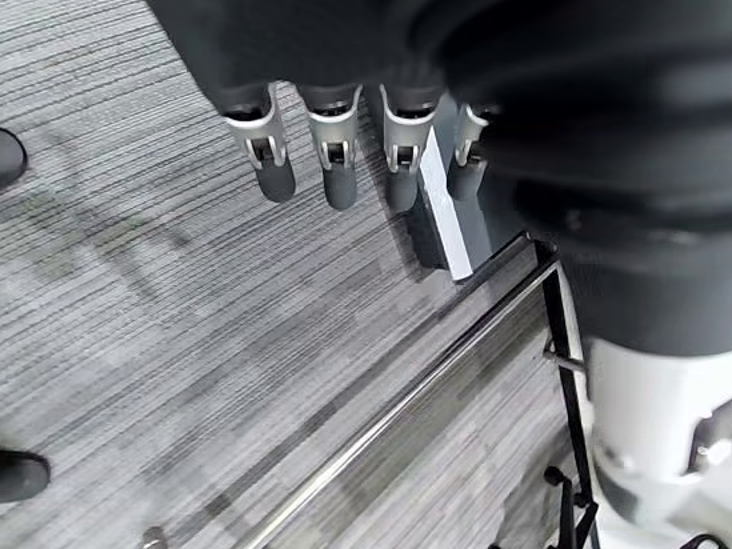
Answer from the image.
- In this image, which is closer: the spot at <60, 91> or the spot at <624, 91>? Answer in a sentence.
- I'd say the spot at <624, 91>.
- Along the viewing direction, how far away is the spot at <708, 425>? I need it in centimetres. Tell me briefly.
- 5.7 cm, roughly.
- So how much further back is the spot at <494, 215> than the spot at <700, 388>, then? I need it in centimetres. Tell me briefly.
- Estimated 67.6 cm.
- For the log: distance between the spot at <494, 215> and the spot at <624, 91>? I need it in centimetres. Tell me briefly.
- Around 71.9 cm.
- If you measured straight from the spot at <35, 67> to the spot at <708, 425> with a ruler, what would you get? I need it in centimetres. Tell me briefly.
- Roughly 67.2 cm in a straight line.
- At what distance from the camera does the spot at <10, 451> appear? I need it in centimetres. Answer in a sentence.
- The spot at <10, 451> sits about 54.8 cm away.
